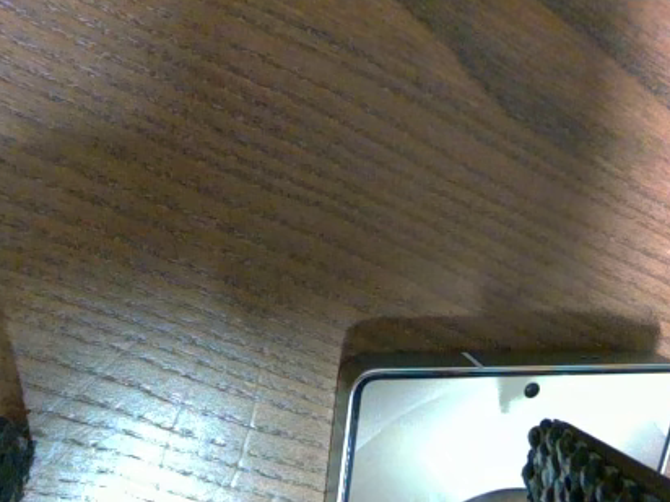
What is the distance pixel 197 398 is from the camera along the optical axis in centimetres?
10.0

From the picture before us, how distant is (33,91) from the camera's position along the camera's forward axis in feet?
0.262

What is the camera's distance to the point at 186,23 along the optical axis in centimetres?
8.5

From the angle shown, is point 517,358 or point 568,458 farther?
point 517,358

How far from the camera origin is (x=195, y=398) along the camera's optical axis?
10.0cm

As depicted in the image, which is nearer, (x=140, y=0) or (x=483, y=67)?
(x=140, y=0)

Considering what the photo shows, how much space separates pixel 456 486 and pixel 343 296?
4.7 cm

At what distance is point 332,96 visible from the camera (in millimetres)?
95

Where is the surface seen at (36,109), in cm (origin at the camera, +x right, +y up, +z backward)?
(-4.8, 2.3, -8.0)

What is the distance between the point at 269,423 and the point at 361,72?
7.0 centimetres

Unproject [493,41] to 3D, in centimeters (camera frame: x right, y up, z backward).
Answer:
(2.9, 3.9, -10.2)

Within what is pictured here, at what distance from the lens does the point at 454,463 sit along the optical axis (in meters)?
0.110

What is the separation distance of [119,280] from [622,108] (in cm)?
10.5

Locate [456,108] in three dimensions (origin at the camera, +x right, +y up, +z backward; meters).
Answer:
(0.022, 0.027, -0.103)

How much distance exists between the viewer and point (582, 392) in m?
0.114

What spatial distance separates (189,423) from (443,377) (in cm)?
5.0

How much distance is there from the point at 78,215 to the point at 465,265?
0.075 m

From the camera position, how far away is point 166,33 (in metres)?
0.084

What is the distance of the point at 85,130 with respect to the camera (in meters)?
0.083

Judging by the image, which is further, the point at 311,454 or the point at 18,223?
the point at 311,454
